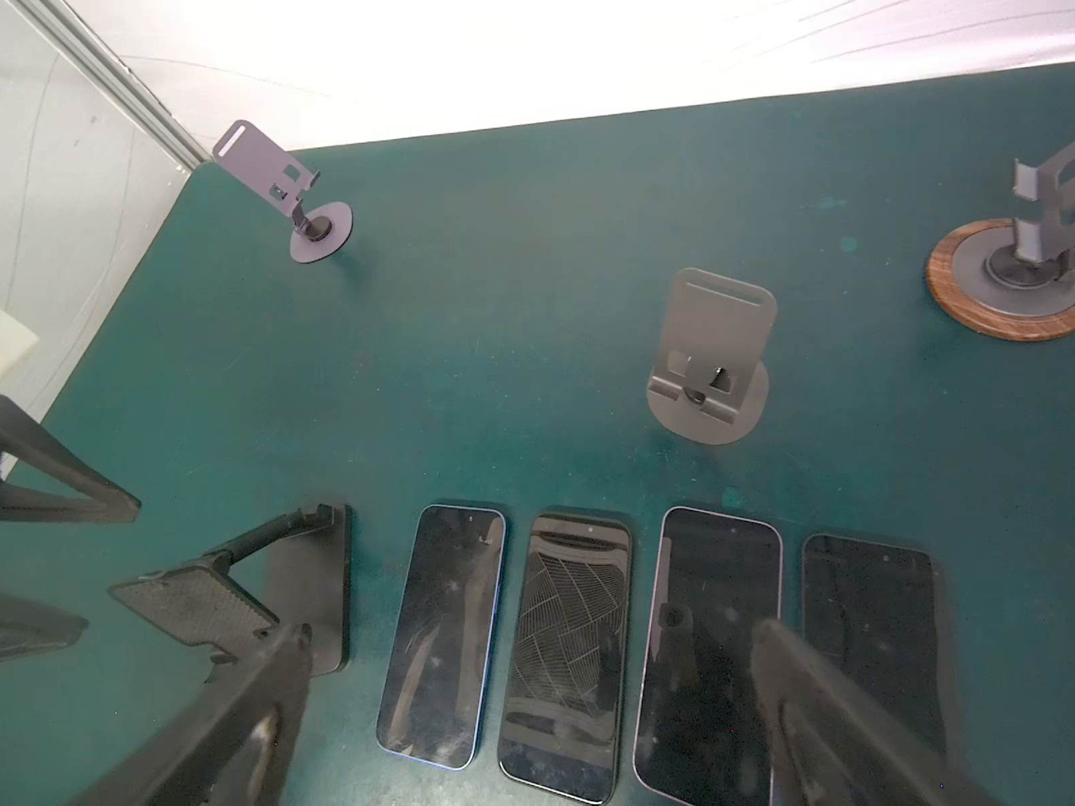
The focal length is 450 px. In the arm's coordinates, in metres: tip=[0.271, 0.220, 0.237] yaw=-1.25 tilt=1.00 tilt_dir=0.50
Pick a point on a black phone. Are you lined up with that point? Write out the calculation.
Black phone: at (699, 734)
Where the gripper would land, going straight down: (618, 655)
Offset right in the picture ≈ 0.041 m
Offset up in the picture ≈ -0.037 m
Picture right, in the arm's axes = (cos(yaw), sin(yaw)) = (cos(-1.25), sin(-1.25)) = (0.315, -0.949)
Picture up, in the arm's axes = (-sin(yaw), cos(yaw)) = (0.949, 0.315)
Move = offset right * picture right + offset up * picture up = 0.041 * (0.315, -0.949) + (-0.037) * (0.949, 0.315) = (-0.022, -0.051) m
Target = tip + move = (0.271, 0.220) + (-0.022, -0.051) = (0.249, 0.169) m
Length of the move = sqrt((-0.022)^2 + (-0.051)^2) = 0.056 m
Lined up (within 0.02 m)? 0.056 >= 0.02, so no
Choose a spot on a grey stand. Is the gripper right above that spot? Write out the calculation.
Grey stand: at (707, 384)
Where the gripper would land, going straight down: (618, 655)
Offset right in the picture ≈ 0.075 m
Offset up in the picture ≈ 0.137 m
Picture right, in the arm's axes = (cos(yaw), sin(yaw)) = (cos(-1.25), sin(-1.25)) = (0.315, -0.949)
Picture up, in the arm's axes = (-sin(yaw), cos(yaw)) = (0.949, 0.315)
Move = offset right * picture right + offset up * picture up = 0.075 * (0.315, -0.949) + 0.137 * (0.949, 0.315) = (0.154, -0.028) m
Target = tip + move = (0.271, 0.220) + (0.154, -0.028) = (0.425, 0.192) m
Length of the move = sqrt(0.154^2 + (-0.028)^2) = 0.157 m
Lined up (within 0.02 m)? 0.157 >= 0.02, so no
